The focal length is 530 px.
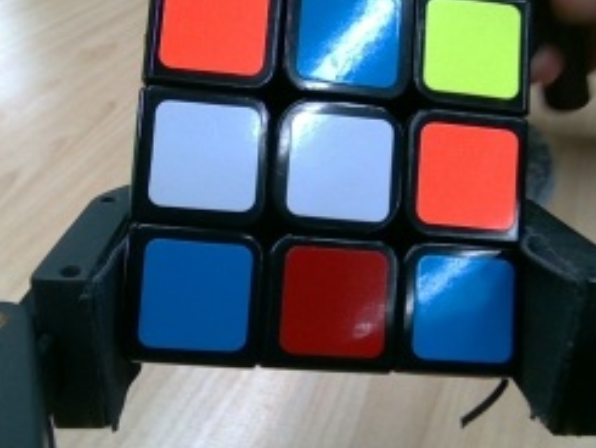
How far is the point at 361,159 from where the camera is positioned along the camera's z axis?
0.275 ft

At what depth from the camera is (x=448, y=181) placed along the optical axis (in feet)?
0.280

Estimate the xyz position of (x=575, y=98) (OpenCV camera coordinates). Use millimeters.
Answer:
(133, -61, 265)

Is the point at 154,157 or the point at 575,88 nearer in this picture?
the point at 154,157

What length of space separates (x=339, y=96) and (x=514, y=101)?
0.028 meters

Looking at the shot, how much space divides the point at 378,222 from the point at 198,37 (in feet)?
0.132

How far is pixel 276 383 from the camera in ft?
0.605

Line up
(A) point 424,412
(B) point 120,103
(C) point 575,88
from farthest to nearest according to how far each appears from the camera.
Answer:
(B) point 120,103, (C) point 575,88, (A) point 424,412

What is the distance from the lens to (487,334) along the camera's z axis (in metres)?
0.087

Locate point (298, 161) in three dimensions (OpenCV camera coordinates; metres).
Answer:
(0.000, -0.010, 0.083)

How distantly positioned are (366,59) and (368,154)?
0.015m

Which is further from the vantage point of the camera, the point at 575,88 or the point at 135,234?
the point at 575,88

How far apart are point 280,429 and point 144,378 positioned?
51 millimetres

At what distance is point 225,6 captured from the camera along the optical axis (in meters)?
0.081

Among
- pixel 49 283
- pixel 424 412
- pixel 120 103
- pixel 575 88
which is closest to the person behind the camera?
pixel 49 283

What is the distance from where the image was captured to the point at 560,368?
7.8 centimetres

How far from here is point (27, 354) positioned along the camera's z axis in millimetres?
62

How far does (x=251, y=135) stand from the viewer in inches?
3.22

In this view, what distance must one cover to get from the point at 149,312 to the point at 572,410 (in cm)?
6.4

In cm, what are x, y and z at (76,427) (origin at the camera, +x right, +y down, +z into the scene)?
(-3.3, 3.0, 7.6)

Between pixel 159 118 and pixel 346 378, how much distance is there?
0.133 meters

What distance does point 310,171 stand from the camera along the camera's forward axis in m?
0.083

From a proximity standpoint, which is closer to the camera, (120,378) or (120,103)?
(120,378)
